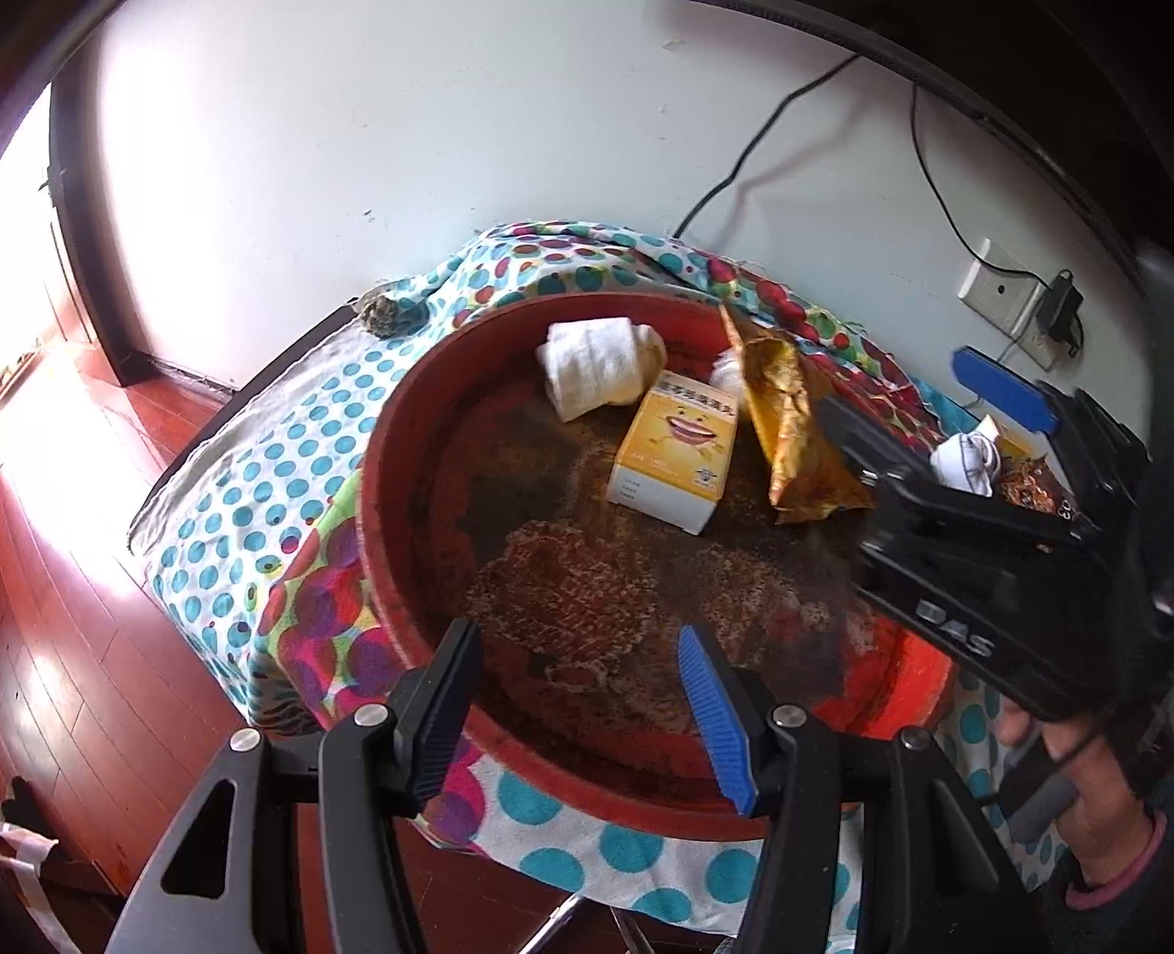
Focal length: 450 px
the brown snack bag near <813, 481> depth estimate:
21.7 centimetres
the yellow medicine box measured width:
5.2 centimetres
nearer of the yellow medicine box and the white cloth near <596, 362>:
the yellow medicine box
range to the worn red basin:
21.1 centimetres
